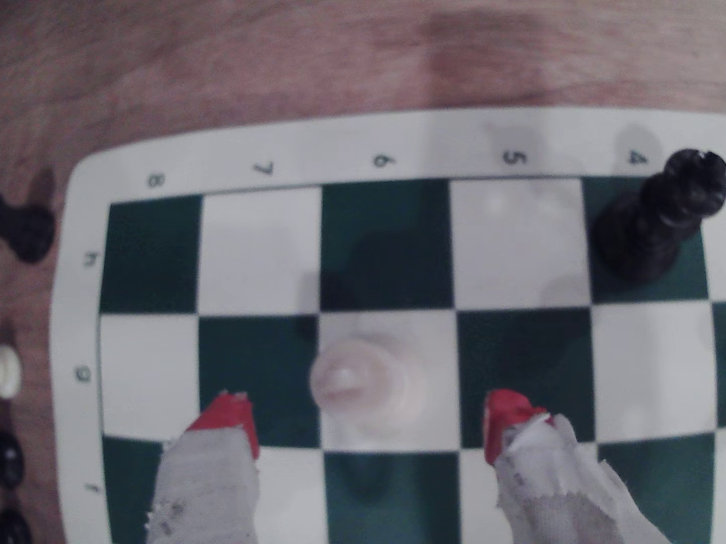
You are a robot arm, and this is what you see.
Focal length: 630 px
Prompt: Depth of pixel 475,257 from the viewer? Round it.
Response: 0.17 m

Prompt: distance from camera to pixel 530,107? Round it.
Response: 0.18 m

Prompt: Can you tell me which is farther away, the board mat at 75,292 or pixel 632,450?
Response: the board mat at 75,292

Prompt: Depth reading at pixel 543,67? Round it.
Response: 0.18 m

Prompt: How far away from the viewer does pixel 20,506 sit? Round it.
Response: 0.18 m

